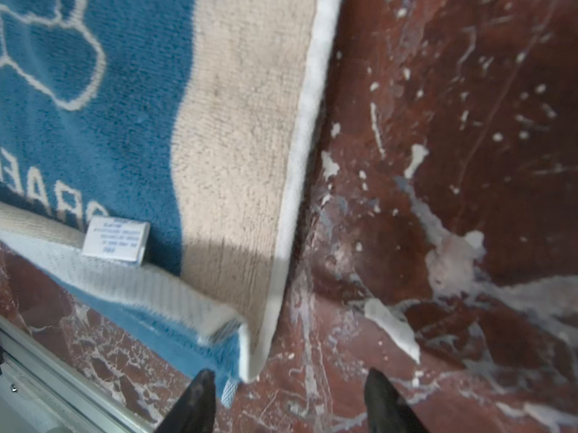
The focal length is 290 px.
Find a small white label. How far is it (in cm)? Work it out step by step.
Position in the image: (116, 237)
Endpoints: (112, 259), (119, 218)
Size in pixels = sqrt((119 - 112)^2 + (259 - 218)^2) = 42 px
True size: about 1.8 cm
Distance from the camera = focal length * true size / size in pixels = 290 * 1.8 / 42 = 12.4 cm
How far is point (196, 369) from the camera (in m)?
0.165
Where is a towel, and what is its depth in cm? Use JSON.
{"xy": [105, 86], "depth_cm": 11.9}
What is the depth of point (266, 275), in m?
0.119
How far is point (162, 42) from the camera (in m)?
0.107
